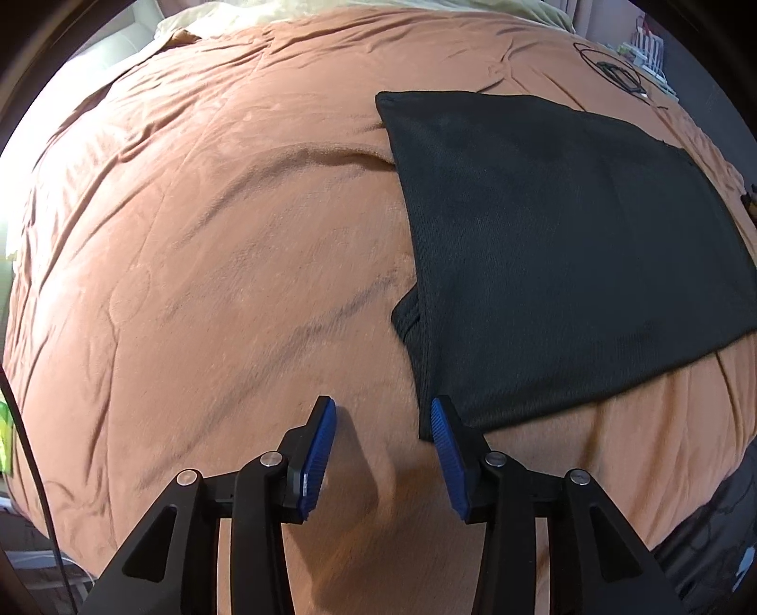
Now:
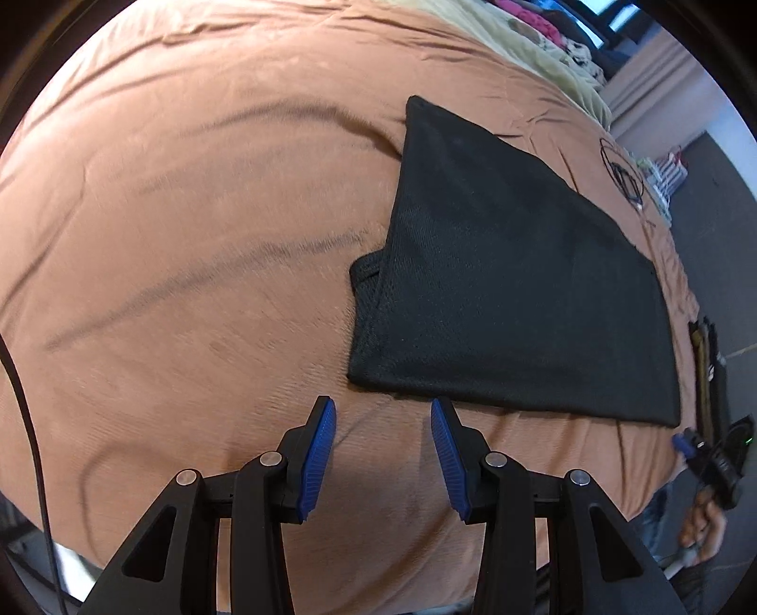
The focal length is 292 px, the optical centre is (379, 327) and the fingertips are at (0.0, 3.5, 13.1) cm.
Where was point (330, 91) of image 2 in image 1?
[294, 132]
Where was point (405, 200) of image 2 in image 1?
[419, 216]
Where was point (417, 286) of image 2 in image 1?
[469, 306]
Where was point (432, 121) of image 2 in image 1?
[409, 113]
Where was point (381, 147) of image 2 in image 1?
[371, 166]
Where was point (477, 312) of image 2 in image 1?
[541, 305]
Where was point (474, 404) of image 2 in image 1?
[565, 410]
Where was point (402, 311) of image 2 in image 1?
[458, 344]
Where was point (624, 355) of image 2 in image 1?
[700, 273]
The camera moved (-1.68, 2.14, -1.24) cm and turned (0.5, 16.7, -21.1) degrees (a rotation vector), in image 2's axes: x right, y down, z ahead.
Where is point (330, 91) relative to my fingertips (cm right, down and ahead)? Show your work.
Match in image 1: (294, 132)
Lens distortion: too large to triangulate
Estimated depth ≈ 19.2 cm
Right of the camera ≈ -4.3 cm
Down from the camera ≈ -20.8 cm
From the fingertips = (right, down, depth) - fingertips = (-4.3, -20.8, 19.2) - (0.0, 3.5, 13.1) = (-4.3, -24.3, 6.1) cm
Would the fingertips close on that exact spot? no
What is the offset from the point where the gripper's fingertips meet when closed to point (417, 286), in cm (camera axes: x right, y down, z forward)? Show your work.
Match in image 1: (469, 306)
Lens distortion: small
With the camera's turn undone = (469, 306) rotated by (-0.5, -16.7, 21.1) degrees = (384, 327)
Disparity in y = 327 - 286 = 41 px
Pixels from centre = 327 - 327 = 0 px
Depth = (focal length · move down - pixels from centre · move ahead) / disparity = (292 · 2.14 - 0 · (-1.24)) / 41 = (624.88 - 0) / 41 = 624.88 / 41 = 15.2 cm
Right of the camera = (x - centre x) · depth / focal length = (417 - 379) · 15.2 / 292 = 2.0 cm
Down from the camera = (y - centre y) · depth / focal length = (286 - 327) · 15.2 / 292 = -2.1 cm
From the fingertips = (right, down, depth) - fingertips = (2.0, -2.1, 15.2) - (0.0, 3.5, 13.1) = (2.0, -5.6, 2.1) cm
Would the fingertips close on that exact spot? no
